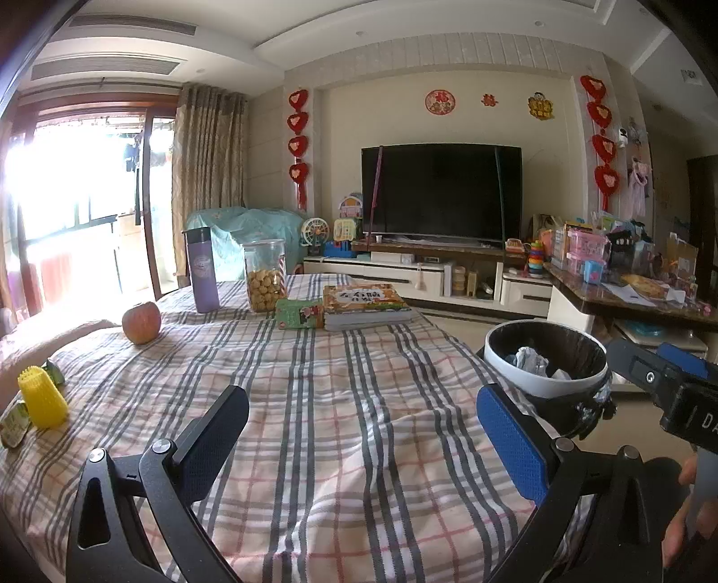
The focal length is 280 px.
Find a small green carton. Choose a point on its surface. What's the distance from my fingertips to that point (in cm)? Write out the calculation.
Where the fingertips would meet: at (363, 379), depth ≈ 13.1 cm
Small green carton: at (299, 313), depth ≈ 47.8 cm
Forward = object depth − fingertip depth = 47.8 − 13.1 = 34.7 cm
Right of the fingertips ≈ -11.4 cm
Down from the fingertips ≈ -2.4 cm
Total distance = √(forward² + right² + down²) = √(34.7² + (-11.4)² + (-2.4)²) = 36.6 cm
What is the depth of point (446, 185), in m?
1.731
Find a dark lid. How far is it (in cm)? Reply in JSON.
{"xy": [198, 235], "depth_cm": 52.6}
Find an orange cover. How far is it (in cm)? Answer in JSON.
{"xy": [366, 306], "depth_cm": 51.4}
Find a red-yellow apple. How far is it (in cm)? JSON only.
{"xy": [142, 322], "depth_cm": 40.6}
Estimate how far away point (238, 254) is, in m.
1.910
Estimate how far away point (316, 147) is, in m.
2.190
